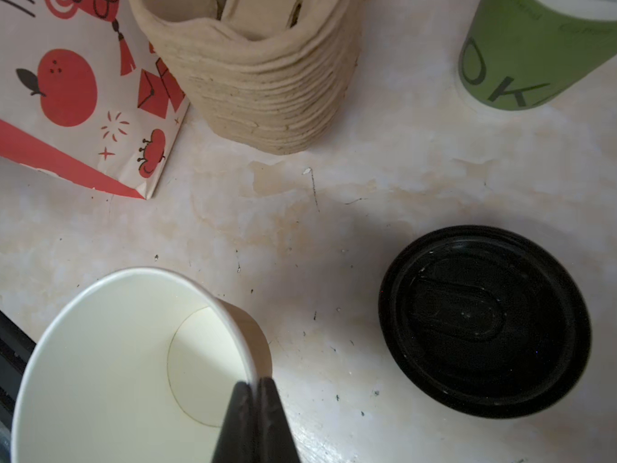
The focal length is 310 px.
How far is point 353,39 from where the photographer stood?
0.165 metres

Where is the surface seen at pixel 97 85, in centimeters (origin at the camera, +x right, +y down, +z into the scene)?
(-13.5, -8.8, 17.4)

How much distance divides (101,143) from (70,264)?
0.132m

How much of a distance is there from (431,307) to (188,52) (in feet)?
0.629

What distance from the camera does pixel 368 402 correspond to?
21.8 centimetres

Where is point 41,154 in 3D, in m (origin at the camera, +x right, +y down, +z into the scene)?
(-0.171, -0.046, 0.168)

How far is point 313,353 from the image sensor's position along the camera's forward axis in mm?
225

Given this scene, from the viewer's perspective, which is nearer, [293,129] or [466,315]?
[293,129]

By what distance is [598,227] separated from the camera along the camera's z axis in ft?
0.743

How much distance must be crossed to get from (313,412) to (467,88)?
0.236 meters

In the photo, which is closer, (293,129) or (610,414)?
(293,129)

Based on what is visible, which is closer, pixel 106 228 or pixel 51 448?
pixel 51 448

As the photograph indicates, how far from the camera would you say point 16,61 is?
5.17 inches

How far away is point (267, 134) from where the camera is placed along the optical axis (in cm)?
18.5

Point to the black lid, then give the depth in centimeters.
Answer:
(485, 321), 20.2 centimeters

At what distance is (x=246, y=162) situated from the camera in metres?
0.255

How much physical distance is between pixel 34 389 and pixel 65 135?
0.144 m

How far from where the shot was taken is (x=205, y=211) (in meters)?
0.251
